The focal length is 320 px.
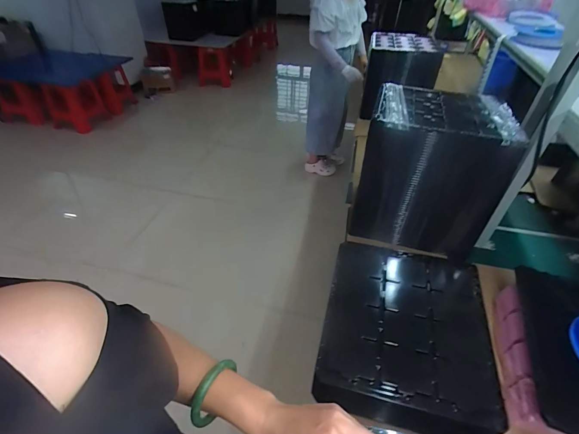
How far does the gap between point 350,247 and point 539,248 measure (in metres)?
0.644

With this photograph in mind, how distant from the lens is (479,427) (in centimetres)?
55.3

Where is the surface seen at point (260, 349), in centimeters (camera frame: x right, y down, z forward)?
(-15.0, 68.7, 164.3)

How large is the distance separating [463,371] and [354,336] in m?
0.211

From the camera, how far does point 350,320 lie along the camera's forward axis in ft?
2.264

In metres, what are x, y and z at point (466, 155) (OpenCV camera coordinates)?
(0.448, -0.155, 0.805)

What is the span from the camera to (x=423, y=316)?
2.274 ft

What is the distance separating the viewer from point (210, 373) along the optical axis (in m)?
0.379

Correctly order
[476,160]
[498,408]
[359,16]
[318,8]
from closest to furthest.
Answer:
[498,408] < [476,160] < [318,8] < [359,16]

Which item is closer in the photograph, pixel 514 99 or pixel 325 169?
pixel 514 99

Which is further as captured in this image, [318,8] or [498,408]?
[318,8]

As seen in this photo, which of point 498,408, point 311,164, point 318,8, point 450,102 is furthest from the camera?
point 311,164

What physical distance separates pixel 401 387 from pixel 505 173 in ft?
1.854

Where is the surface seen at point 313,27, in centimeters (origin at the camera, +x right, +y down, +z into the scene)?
(11.9, -92.8, 155.5)

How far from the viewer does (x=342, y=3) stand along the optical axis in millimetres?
1428

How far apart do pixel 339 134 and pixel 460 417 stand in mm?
2020

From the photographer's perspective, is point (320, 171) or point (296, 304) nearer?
point (296, 304)

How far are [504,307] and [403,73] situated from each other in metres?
1.165

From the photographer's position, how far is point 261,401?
37.0cm

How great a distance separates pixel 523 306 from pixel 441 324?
220 millimetres

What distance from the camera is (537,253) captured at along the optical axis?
0.993 meters

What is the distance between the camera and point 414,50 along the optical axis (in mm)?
1407

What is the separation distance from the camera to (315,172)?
2507 millimetres
